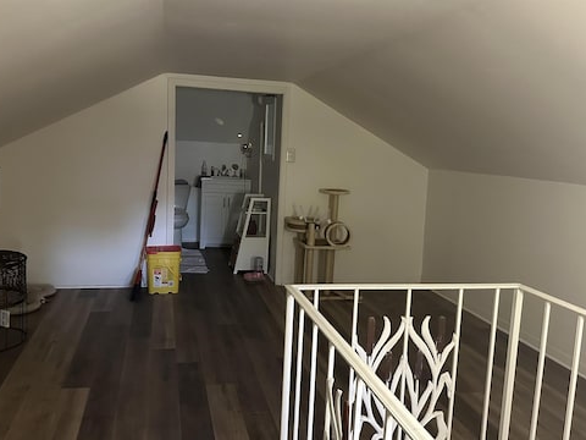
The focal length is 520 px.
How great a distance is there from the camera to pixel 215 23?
2734mm

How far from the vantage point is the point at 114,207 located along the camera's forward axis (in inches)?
174

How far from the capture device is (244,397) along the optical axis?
8.69 ft

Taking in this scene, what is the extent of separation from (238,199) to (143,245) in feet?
7.01

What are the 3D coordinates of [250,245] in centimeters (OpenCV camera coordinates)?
(-42, 25, 522)

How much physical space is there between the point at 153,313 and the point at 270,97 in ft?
8.64

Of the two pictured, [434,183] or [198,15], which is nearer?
[198,15]

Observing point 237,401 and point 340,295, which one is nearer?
point 237,401

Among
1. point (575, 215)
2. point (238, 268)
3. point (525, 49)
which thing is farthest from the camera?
point (238, 268)

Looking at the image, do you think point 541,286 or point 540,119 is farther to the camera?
point 541,286

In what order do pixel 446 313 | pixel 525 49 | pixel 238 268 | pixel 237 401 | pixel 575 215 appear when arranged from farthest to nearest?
pixel 238 268, pixel 446 313, pixel 575 215, pixel 237 401, pixel 525 49

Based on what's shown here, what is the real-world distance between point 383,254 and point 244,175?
7.92 feet

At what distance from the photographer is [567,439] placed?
211cm

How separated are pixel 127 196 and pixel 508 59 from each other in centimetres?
321

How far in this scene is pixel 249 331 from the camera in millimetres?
3594

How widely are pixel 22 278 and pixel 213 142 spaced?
3.75 metres

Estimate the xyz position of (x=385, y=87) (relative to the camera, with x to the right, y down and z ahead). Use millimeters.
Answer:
(617, -888, 3528)

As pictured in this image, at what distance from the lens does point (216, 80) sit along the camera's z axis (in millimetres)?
4457

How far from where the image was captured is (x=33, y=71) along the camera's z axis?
7.69ft

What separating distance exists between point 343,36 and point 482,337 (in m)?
2.31

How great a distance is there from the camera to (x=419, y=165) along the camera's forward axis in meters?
5.00

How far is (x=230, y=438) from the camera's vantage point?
7.48 feet

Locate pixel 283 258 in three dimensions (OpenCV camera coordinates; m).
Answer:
(-0.09, 0.36, 4.93)
